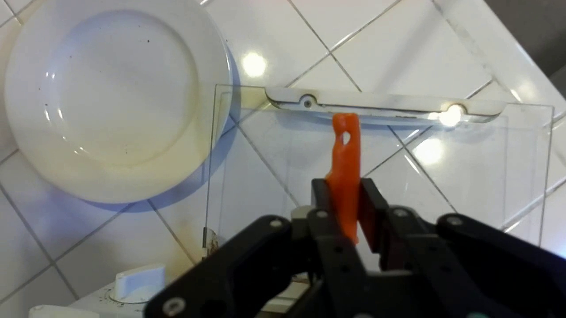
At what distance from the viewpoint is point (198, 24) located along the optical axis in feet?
0.962

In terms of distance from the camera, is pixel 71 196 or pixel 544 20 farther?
pixel 544 20

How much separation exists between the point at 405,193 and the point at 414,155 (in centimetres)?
3.6

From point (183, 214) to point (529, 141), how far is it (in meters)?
0.325

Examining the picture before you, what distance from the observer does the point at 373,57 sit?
304 millimetres

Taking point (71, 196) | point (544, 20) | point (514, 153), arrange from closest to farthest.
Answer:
1. point (514, 153)
2. point (71, 196)
3. point (544, 20)

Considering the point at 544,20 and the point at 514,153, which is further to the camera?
the point at 544,20

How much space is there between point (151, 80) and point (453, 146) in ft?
0.939

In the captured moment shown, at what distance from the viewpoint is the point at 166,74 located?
0.304 m

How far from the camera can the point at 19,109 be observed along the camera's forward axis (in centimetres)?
30.0

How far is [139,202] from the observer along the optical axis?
0.313 meters

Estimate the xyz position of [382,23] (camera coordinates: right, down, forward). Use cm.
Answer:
(9.1, -13.0, 30.5)

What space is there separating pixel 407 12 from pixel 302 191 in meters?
0.194

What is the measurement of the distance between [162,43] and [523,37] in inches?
54.02

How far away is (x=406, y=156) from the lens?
0.982 feet

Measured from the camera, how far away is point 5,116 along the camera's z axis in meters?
0.321

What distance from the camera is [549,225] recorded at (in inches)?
11.38

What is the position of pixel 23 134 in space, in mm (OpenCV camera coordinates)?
(-241, -24, 299)

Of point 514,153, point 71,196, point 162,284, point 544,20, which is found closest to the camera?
point 162,284

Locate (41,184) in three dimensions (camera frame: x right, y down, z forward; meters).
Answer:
(-0.239, 0.023, 0.319)

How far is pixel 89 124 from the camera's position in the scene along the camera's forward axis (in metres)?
0.306

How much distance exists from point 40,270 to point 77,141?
13.3cm
